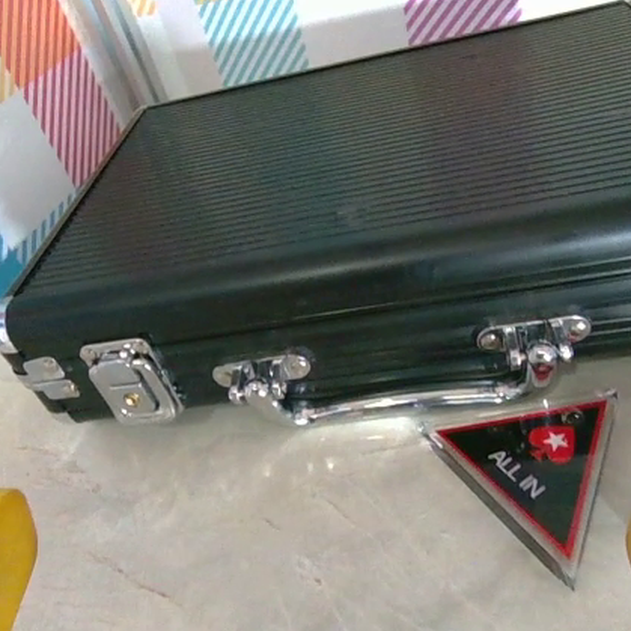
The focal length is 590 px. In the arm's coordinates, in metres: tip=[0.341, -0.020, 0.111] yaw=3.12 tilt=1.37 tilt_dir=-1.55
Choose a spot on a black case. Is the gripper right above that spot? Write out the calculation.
Black case: pixel (404, 225)
Where the gripper would land: (357, 599)
Offset right in the image ≈ 0.022 m
Offset up in the image ≈ 0.119 m
Image right, in the arm's axes = (cos(yaw), sin(yaw)) = (cos(3.12), sin(3.12)) = (-1.000, 0.022)
Image up, in the arm's axes = (-sin(yaw), cos(yaw)) = (-0.022, -1.000)
Move = offset right × image right + offset up × image up = 0.022 × (-1.000, 0.022) + 0.119 × (-0.022, -1.000) = (-0.025, -0.119) m
New position = tip + move = (0.341, -0.020) + (-0.025, -0.119) = (0.316, -0.139) m
Length of the move = √((-0.025)² + (-0.119)²) = 0.122 m
Lined up (within 0.02 m)? 0.122 ≥ 0.02, so no
